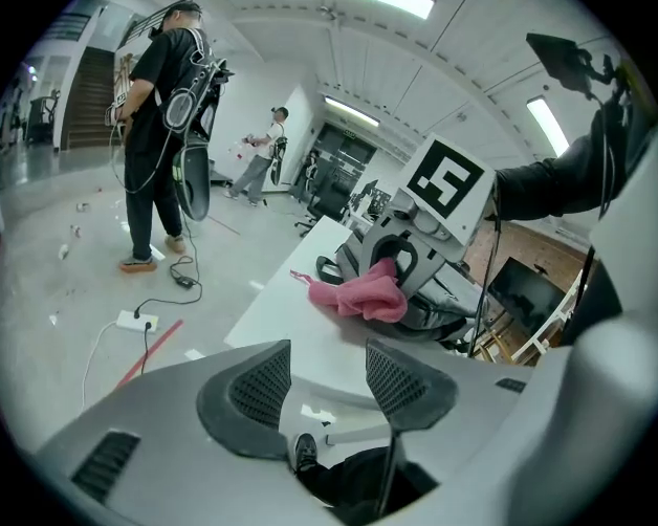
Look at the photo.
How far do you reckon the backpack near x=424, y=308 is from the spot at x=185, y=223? 171.1cm
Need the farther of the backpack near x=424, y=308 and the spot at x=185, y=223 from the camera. the spot at x=185, y=223
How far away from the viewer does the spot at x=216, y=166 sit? 262.2cm
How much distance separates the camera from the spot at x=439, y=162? 10.4cm
